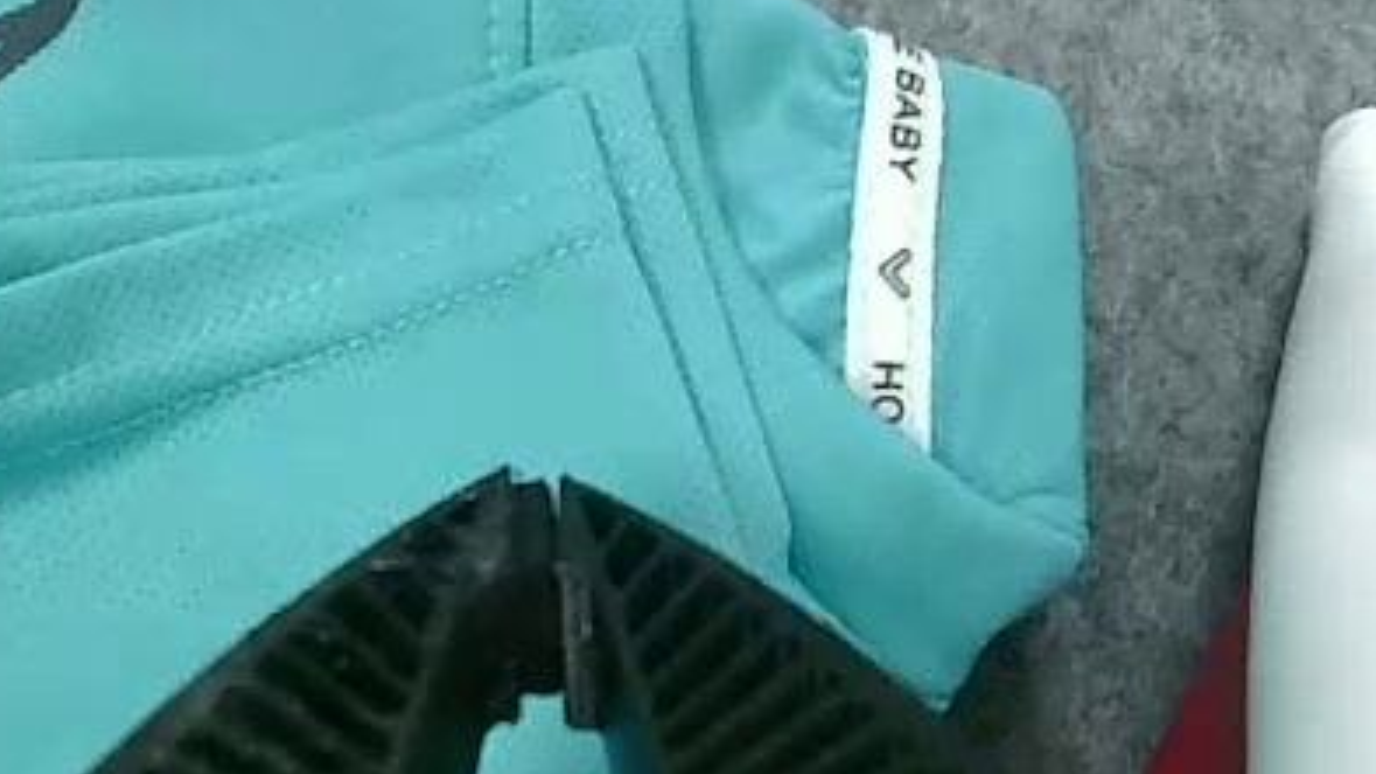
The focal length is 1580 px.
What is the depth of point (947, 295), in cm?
18.9
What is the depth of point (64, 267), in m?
0.158
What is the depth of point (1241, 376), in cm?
21.4
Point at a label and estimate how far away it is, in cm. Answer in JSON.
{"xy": [891, 243], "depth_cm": 18.9}
